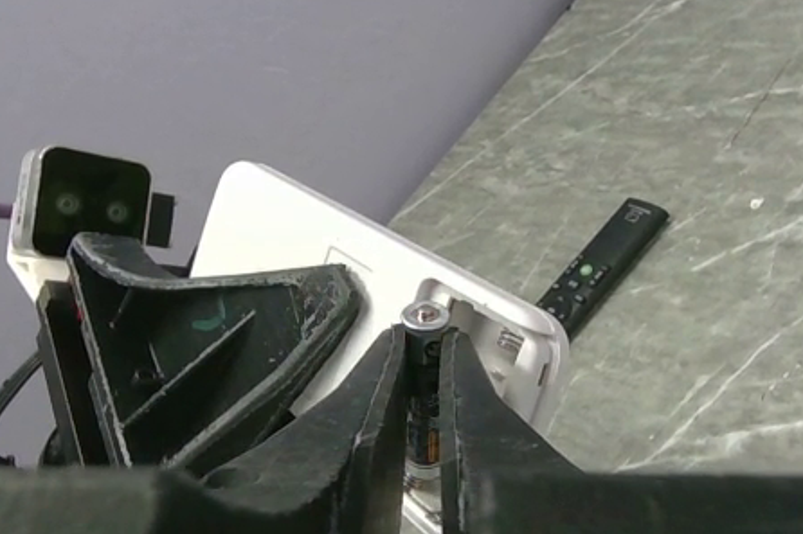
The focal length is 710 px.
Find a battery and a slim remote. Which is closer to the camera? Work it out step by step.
Battery: pixel (427, 322), depth ≈ 14.0 cm
Slim remote: pixel (604, 261), depth ≈ 51.5 cm
Compare the depths: 14.0 < 51.5
Closer: battery
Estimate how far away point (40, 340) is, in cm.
22.8
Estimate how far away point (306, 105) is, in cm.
65.7
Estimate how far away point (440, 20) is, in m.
0.741
